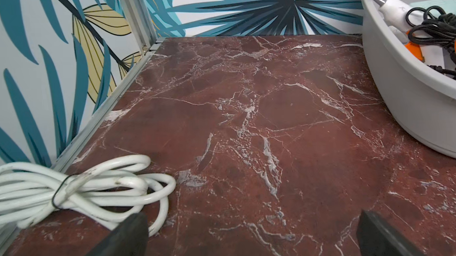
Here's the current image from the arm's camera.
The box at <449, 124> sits 187 mm from the camera.
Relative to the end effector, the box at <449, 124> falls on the right.
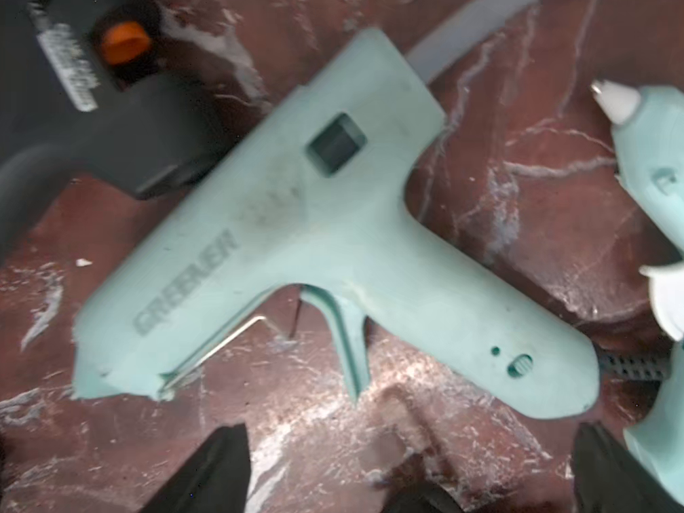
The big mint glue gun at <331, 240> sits 146 mm from the camera.
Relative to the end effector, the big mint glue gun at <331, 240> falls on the left.
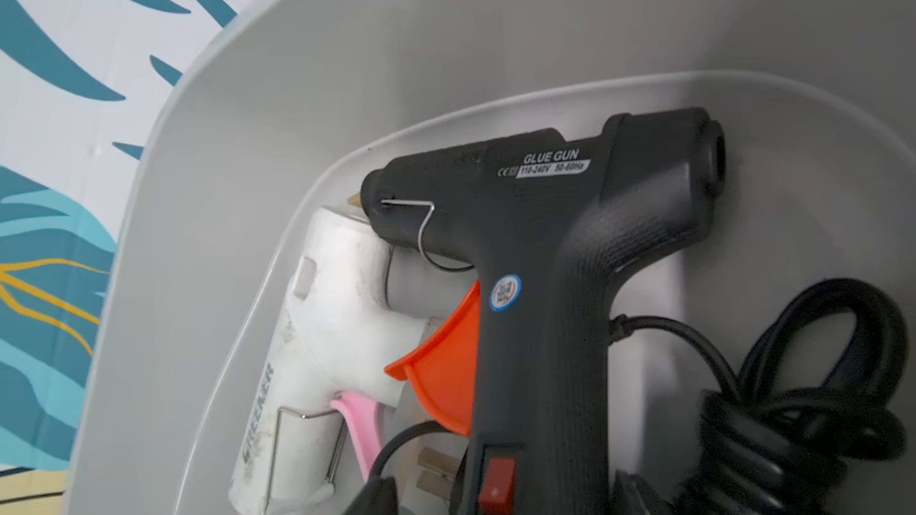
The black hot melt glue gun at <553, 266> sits 111 mm from the camera.
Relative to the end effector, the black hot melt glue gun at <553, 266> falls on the right.
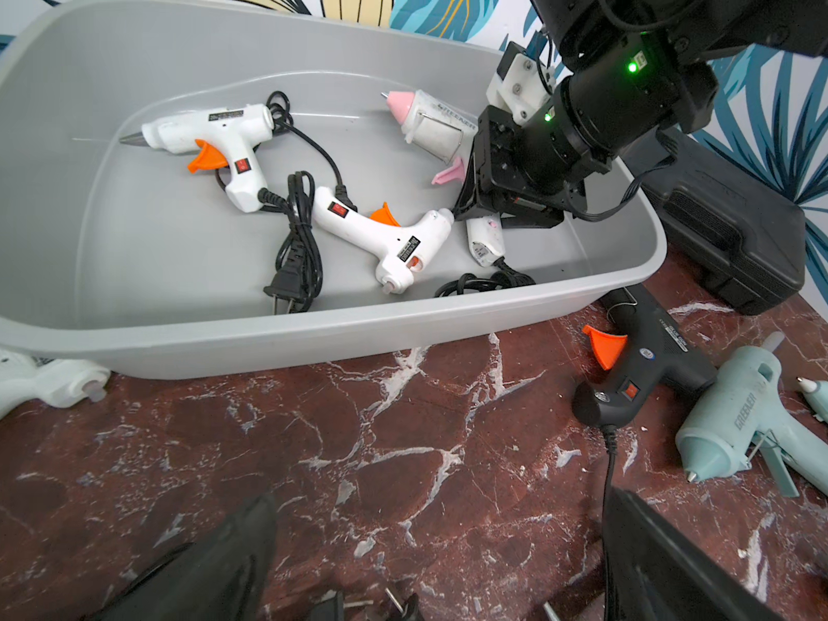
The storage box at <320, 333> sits 179 mm from the camera.
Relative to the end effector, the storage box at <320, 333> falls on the left.
